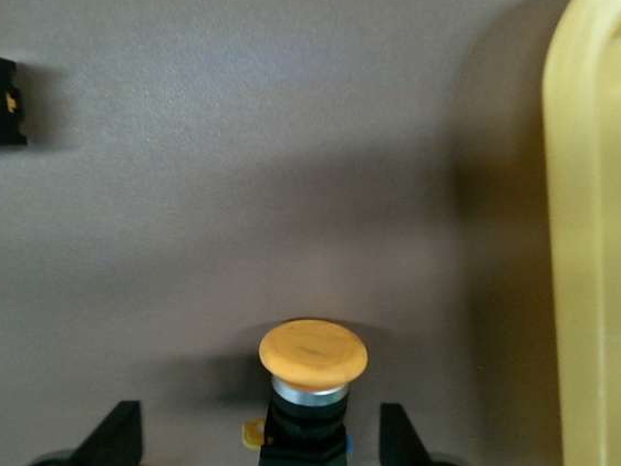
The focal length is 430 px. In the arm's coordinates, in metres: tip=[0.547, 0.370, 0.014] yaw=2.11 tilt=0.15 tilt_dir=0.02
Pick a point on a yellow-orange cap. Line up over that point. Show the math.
Yellow-orange cap: pixel (314, 354)
Going straight down, the gripper lands at: (265, 415)
Gap right in the picture ~ 0.019 m
Gap up in the picture ~ 0.028 m
Picture right, in the arm's axes = (cos(yaw), sin(yaw)) = (cos(2.11), sin(2.11)) = (-0.513, 0.858)
Picture up, in the arm's axes = (-sin(yaw), cos(yaw)) = (-0.858, -0.513)
Move = gap right * picture right + gap up * picture up = 0.019 * (-0.513, 0.858) + 0.028 * (-0.858, -0.513) = (-0.034, 0.002) m
Target = tip + move = (0.547, 0.370) + (-0.034, 0.002) = (0.513, 0.372) m
Distance to move = sqrt((-0.034)**2 + 0.002**2) = 0.034 m
Already lined up (within 0.02 m)? 0.034 >= 0.02, so no
